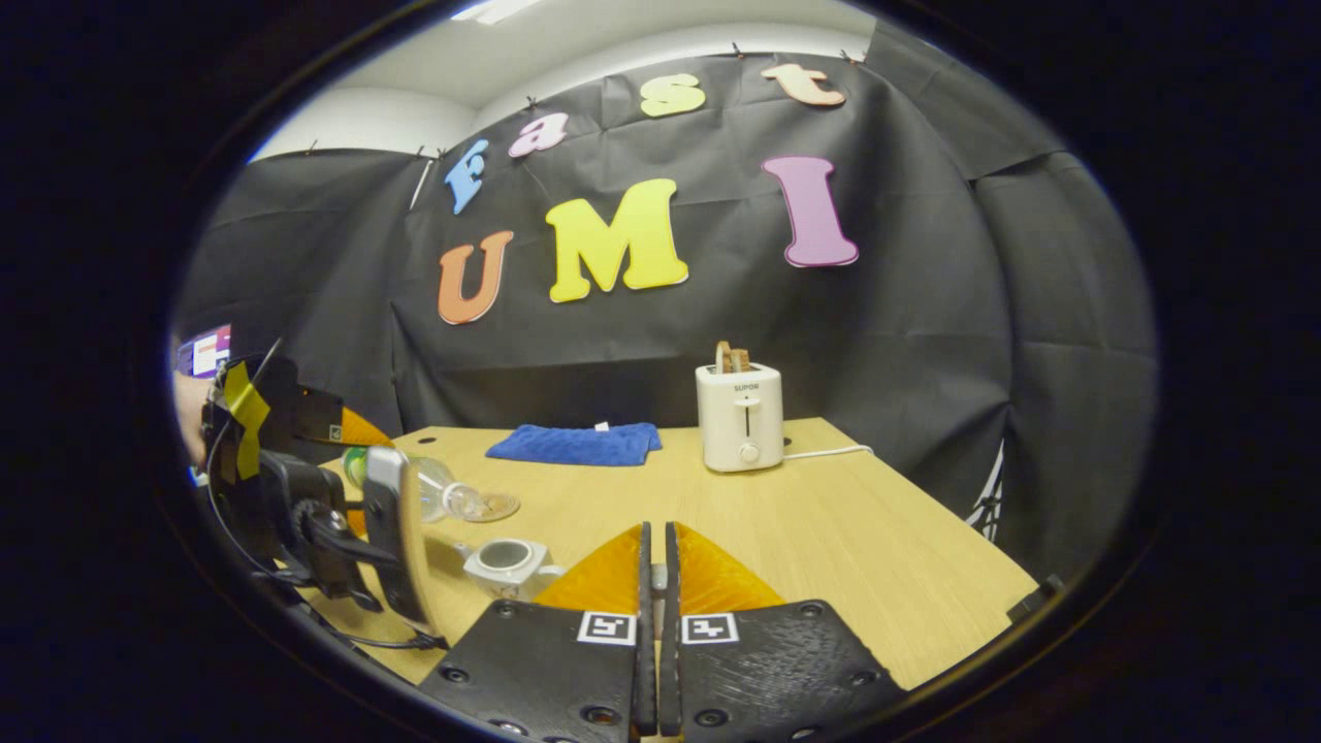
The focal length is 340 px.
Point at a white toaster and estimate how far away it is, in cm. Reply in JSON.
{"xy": [740, 404], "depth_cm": 46.8}
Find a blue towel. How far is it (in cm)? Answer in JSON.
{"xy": [616, 447], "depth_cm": 65.9}
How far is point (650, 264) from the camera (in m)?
0.721
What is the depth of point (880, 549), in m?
0.243
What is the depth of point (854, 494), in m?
0.364
